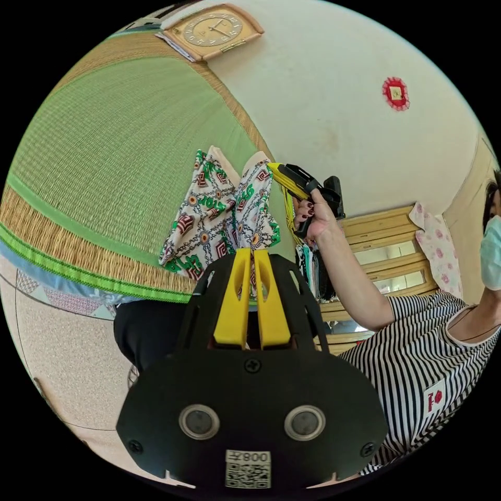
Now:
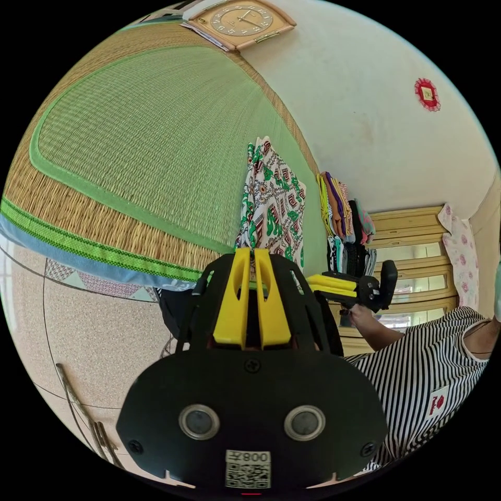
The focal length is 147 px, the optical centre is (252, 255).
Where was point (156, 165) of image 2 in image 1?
[84, 173]
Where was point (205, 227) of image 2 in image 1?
[124, 233]
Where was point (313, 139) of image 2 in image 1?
[277, 149]
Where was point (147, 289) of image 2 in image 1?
[108, 307]
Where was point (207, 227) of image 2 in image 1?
[126, 233]
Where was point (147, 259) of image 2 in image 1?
[65, 264]
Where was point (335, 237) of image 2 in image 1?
[303, 246]
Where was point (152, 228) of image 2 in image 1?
[71, 234]
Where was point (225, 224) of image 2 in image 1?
[149, 229]
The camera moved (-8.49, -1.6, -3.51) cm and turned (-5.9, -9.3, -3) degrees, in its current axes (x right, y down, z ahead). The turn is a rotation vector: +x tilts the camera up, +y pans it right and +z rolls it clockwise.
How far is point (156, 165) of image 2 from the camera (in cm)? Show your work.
Same point in image 1: (84, 173)
Lens distortion: too large to triangulate
Depth by eye ≈ 16.4 cm
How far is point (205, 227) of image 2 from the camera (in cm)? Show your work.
Same point in image 1: (124, 233)
Lens distortion: too large to triangulate
Depth by eye ≈ 22.9 cm
